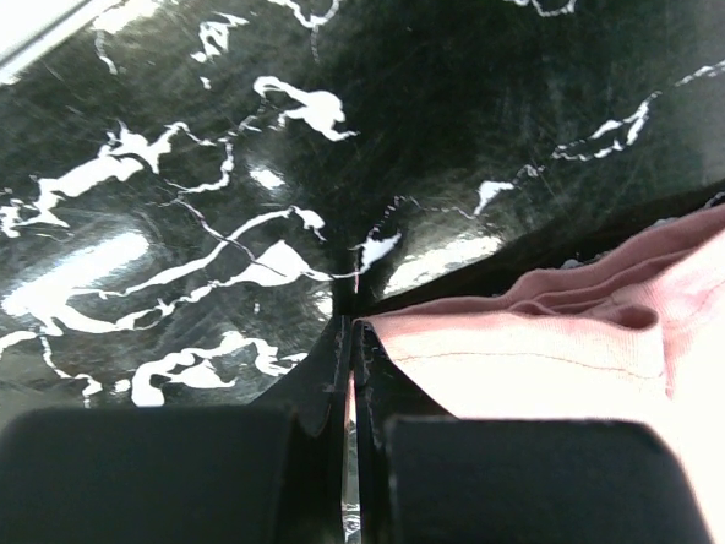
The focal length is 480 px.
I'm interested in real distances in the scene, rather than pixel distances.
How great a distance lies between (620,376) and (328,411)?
0.103 meters

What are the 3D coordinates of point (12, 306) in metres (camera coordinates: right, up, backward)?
(-0.113, -0.011, -0.152)

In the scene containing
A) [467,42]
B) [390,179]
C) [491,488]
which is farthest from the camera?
[390,179]

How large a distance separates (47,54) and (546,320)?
13.8 cm

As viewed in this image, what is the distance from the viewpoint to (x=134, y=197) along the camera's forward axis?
0.125 metres

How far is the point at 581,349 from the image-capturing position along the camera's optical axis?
0.137 metres

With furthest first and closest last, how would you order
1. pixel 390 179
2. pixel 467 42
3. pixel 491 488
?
1. pixel 390 179
2. pixel 467 42
3. pixel 491 488

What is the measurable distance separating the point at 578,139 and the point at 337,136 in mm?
57

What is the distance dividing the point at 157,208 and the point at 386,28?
74 millimetres

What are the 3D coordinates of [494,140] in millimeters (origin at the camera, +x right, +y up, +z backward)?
(31, 31, -112)

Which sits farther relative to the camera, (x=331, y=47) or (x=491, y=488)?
(x=331, y=47)

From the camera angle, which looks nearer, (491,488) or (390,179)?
(491,488)

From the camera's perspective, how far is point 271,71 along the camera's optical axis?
0.103 meters

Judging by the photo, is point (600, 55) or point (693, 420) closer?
point (600, 55)

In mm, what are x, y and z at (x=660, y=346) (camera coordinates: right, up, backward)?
(85, -21, -135)

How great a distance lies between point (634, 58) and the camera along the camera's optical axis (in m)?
0.100

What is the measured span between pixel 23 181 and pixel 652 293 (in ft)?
0.553

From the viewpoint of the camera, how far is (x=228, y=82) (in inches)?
4.14

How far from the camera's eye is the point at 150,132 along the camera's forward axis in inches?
4.45

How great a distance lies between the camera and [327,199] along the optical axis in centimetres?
12.3

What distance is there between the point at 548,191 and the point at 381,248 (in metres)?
0.046

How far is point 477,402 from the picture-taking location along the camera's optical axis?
15.8 cm

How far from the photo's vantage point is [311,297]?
5.73 inches
